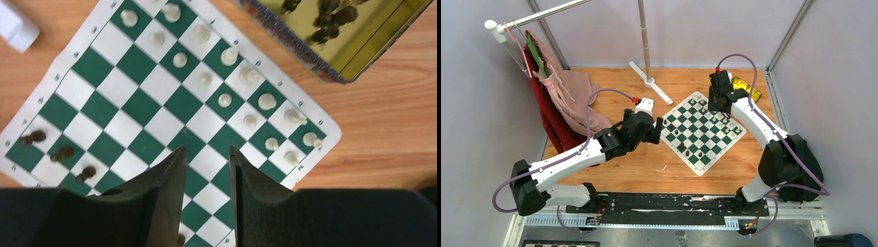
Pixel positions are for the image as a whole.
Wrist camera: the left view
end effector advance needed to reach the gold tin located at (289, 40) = 13 centimetres
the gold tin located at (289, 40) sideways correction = 8 centimetres to the right
